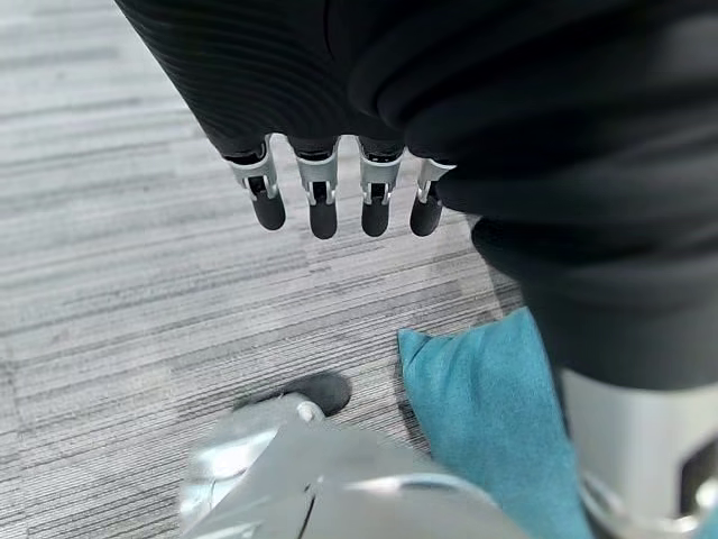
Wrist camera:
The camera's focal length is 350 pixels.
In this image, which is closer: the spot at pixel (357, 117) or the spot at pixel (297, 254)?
spot at pixel (357, 117)
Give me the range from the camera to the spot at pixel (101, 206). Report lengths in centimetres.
58.1
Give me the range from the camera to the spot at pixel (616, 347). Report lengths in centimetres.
6.4
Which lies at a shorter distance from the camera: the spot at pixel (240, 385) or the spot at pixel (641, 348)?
spot at pixel (641, 348)
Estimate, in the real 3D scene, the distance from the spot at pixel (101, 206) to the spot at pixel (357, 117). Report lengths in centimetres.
66.2
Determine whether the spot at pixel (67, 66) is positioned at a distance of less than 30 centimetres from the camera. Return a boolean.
false
